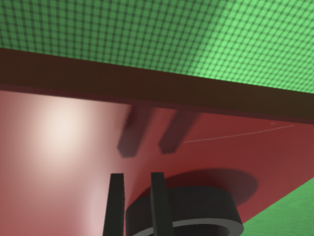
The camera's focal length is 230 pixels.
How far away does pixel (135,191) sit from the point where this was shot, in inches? 6.9 in
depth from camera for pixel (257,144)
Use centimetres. 14.6 cm
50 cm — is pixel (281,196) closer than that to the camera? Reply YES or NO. YES
